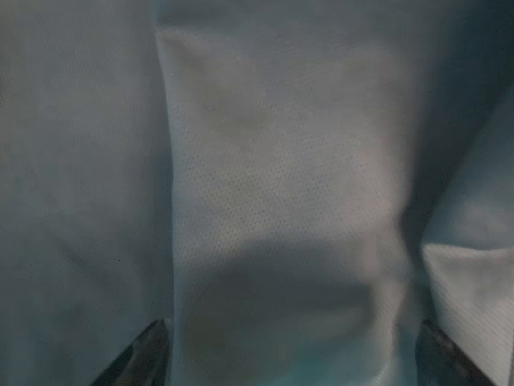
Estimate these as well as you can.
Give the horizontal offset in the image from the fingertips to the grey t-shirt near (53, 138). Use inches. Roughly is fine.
Just about 4 in left.

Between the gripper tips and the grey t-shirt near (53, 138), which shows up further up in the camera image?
The grey t-shirt near (53, 138) is further up in the camera image.

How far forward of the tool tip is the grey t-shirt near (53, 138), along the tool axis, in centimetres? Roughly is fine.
That'd be 6 cm.

